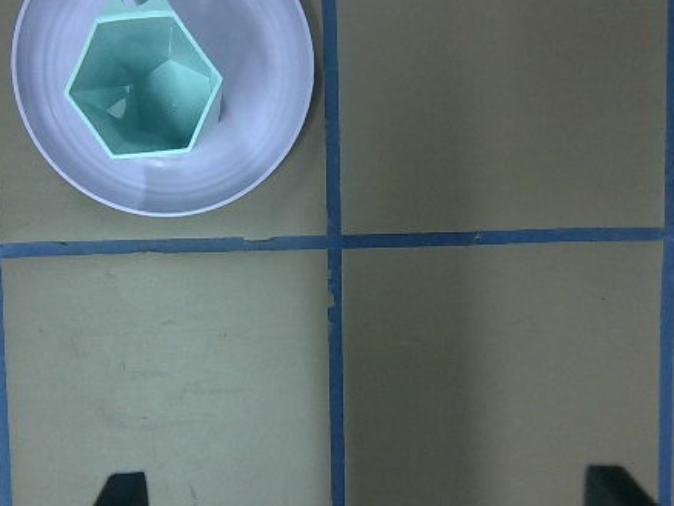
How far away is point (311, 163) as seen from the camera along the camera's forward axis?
502 millimetres

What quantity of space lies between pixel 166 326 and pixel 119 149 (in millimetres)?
152

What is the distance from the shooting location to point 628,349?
529mm

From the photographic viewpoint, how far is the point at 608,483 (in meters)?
0.139

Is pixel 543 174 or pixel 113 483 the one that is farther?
pixel 543 174

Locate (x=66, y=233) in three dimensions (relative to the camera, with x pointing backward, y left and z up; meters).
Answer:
(-0.498, 0.191, 0.014)

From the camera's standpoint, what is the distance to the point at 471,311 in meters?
0.519

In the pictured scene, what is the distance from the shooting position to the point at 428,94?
19.75 inches

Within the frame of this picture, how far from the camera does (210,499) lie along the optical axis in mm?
524

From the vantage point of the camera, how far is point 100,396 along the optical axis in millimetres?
511

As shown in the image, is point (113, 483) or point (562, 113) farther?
point (562, 113)

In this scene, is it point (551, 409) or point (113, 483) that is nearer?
point (113, 483)

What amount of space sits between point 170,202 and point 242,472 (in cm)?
20.4

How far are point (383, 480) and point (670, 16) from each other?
38.8cm

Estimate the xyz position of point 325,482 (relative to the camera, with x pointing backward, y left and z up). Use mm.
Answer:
(-527, 9, -167)

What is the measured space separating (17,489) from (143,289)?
0.174 metres

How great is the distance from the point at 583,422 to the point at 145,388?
0.319m

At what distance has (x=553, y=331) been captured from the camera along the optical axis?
524mm

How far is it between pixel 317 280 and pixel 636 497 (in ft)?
1.262

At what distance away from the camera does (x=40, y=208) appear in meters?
0.495

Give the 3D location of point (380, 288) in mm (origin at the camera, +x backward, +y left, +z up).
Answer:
(-514, -31, -25)
